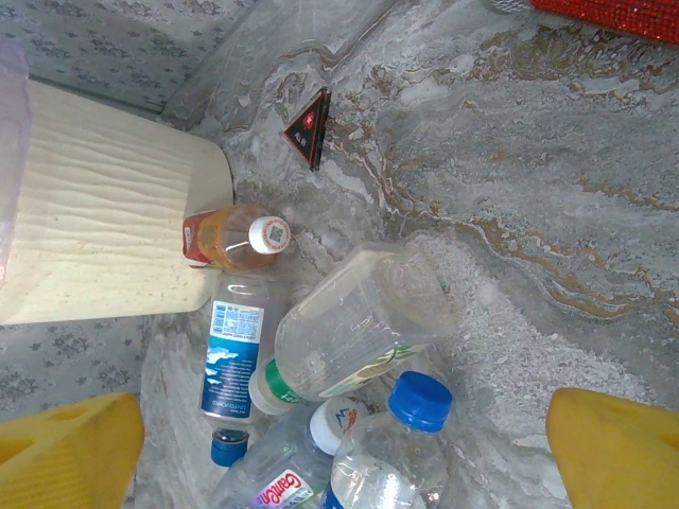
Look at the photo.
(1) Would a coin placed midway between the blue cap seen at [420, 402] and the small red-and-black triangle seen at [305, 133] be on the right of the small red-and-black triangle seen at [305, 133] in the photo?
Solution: yes
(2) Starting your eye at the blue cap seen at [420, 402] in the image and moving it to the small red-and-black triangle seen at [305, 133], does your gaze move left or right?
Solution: left
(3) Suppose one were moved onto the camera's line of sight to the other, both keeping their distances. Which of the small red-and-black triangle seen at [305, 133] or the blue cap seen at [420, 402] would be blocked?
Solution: the small red-and-black triangle
